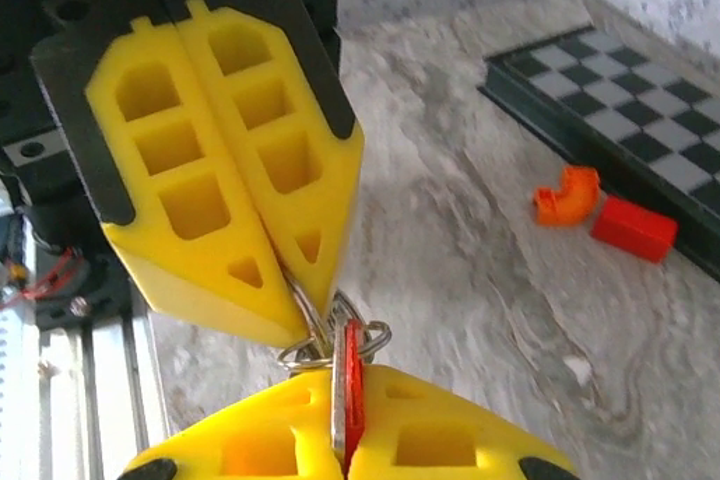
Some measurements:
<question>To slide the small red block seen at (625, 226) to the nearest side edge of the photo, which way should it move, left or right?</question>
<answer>right</answer>
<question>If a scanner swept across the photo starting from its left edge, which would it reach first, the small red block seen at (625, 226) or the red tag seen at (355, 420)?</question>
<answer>the red tag</answer>
